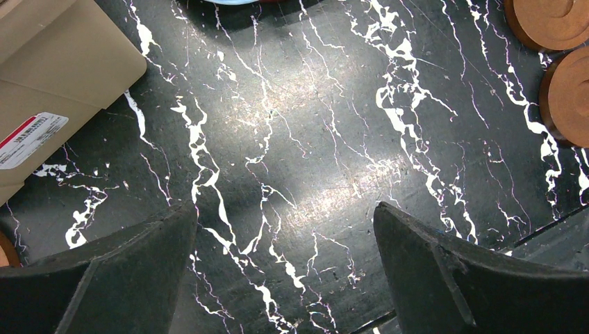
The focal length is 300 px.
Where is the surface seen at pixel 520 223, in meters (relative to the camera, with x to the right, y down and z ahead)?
(0.256, 0.059, 0.328)

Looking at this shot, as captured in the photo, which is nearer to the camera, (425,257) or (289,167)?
(425,257)

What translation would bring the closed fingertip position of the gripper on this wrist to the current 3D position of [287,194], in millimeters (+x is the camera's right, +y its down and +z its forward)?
(1, 6, 144)

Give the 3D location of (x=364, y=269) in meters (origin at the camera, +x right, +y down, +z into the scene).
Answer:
(0.077, 0.102, 0.307)

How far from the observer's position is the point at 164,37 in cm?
27.2

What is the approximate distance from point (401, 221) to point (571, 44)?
361 millimetres

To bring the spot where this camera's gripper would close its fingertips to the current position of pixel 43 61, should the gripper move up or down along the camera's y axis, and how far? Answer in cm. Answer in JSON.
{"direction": "up", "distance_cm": 7.5}

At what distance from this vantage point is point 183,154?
27.9 centimetres

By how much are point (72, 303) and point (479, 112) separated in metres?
0.36

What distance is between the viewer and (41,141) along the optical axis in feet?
0.73

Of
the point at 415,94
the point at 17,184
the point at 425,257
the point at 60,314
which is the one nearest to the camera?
the point at 60,314

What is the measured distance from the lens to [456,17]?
0.31 m

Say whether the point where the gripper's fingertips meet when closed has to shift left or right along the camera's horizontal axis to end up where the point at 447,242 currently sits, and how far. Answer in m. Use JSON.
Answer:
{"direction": "right", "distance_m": 0.051}

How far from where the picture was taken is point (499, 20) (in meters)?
0.31

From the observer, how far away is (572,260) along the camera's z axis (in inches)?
13.49

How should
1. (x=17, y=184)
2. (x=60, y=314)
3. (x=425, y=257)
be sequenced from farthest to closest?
(x=17, y=184) > (x=425, y=257) > (x=60, y=314)

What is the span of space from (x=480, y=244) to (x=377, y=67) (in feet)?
0.72

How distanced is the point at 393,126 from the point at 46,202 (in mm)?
334

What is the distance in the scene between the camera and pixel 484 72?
0.31 metres

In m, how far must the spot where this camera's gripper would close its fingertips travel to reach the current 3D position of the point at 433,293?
0.08

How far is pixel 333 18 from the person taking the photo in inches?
11.48

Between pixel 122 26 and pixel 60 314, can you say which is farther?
pixel 122 26

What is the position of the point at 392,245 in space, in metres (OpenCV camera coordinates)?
(0.043, 0.031, 0.123)

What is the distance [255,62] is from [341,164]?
0.13 metres

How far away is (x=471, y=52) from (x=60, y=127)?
15.21 inches

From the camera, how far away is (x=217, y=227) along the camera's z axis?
11.26 inches

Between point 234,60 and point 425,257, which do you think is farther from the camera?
point 234,60
